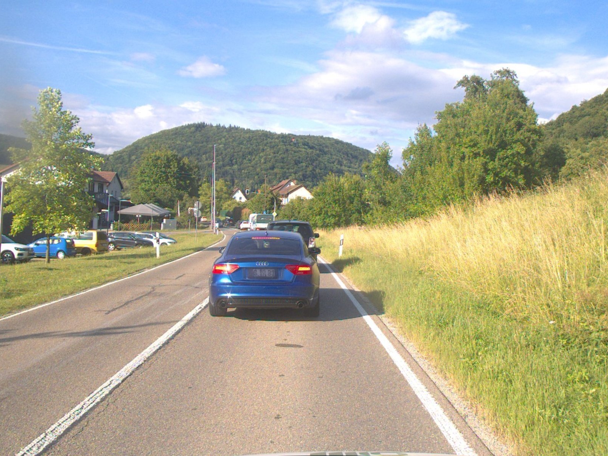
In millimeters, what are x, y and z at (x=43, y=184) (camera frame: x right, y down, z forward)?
(-13029, -2102, 31211)

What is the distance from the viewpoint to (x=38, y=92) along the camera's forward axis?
2951 centimetres

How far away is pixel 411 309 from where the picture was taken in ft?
32.8

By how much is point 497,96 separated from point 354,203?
1677 inches

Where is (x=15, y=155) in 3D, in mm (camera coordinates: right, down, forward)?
(-13705, -3296, 29620)

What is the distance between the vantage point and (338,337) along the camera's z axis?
844 cm

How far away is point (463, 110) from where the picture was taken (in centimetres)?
4008

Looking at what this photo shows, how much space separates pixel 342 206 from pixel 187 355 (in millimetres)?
60451

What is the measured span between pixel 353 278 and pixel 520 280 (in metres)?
7.22

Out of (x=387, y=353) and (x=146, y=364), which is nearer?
(x=146, y=364)

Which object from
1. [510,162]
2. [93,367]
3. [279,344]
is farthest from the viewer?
[510,162]

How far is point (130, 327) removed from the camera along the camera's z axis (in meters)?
9.03

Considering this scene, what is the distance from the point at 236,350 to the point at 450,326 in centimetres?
291

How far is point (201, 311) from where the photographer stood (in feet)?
35.0

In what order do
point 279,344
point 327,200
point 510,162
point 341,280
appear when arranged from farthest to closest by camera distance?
point 327,200
point 510,162
point 341,280
point 279,344

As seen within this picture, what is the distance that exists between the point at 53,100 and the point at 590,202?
81.3 feet

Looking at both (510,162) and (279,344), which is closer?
(279,344)

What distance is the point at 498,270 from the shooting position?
10.6 metres

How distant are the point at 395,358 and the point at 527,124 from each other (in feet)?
100

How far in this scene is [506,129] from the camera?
35988 mm

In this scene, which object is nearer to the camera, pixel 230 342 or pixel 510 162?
pixel 230 342

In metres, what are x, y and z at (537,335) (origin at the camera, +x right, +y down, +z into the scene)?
(2.69, 1.18, 6.98)

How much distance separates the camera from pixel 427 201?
30.0 meters
